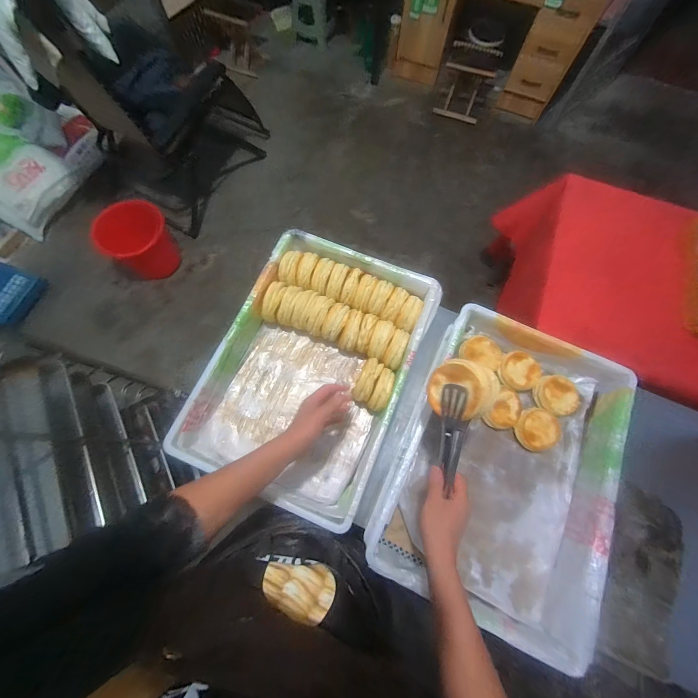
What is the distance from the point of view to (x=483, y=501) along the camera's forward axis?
0.719 metres

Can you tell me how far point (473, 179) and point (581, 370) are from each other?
5.644 feet

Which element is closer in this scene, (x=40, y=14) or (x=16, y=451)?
(x=16, y=451)

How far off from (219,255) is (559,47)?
8.015ft

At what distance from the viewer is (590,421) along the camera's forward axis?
29.27 inches

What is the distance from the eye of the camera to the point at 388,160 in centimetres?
209.7

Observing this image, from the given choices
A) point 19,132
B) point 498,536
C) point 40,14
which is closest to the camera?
point 498,536

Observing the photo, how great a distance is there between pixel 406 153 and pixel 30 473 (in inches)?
93.65

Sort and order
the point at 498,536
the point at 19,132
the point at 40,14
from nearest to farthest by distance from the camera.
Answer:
the point at 498,536 < the point at 40,14 < the point at 19,132

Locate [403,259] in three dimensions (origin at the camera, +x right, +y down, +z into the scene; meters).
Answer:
(0.324, -0.532, 1.857)

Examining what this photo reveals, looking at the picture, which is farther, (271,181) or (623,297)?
(271,181)

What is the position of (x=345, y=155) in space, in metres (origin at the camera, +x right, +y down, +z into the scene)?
(-0.021, -1.316, 2.116)

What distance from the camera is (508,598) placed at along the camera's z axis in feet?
2.150

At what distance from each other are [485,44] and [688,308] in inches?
84.52

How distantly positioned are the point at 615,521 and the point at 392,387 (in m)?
0.516

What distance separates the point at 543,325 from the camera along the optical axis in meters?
1.021

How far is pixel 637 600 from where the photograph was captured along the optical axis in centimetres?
60.1

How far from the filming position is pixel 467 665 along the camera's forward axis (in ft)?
1.266

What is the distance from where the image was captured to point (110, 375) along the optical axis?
1.215 m

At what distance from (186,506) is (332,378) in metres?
0.445

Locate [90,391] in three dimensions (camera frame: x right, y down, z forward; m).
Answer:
(-0.884, 0.146, 1.065)

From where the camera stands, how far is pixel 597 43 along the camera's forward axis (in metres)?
1.818

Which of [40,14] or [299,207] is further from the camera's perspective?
[299,207]
